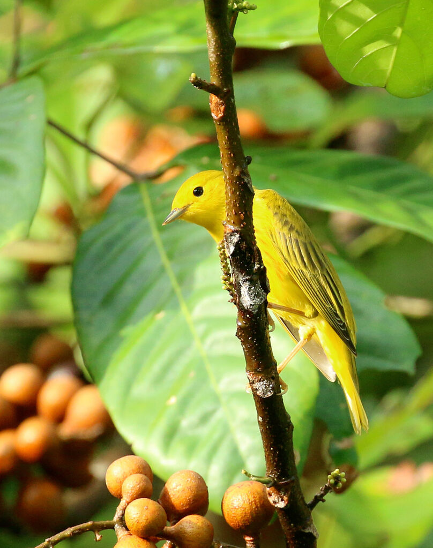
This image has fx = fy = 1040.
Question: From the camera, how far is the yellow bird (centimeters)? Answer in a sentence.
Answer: The yellow bird has a depth from the camera of 41.0 cm.

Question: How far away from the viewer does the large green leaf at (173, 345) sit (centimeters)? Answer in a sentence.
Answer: The scene depth at the large green leaf at (173, 345) is 42.5 cm.

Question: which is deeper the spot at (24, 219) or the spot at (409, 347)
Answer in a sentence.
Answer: As for the spot at (24, 219) and the spot at (409, 347), the farther away is the spot at (409, 347).

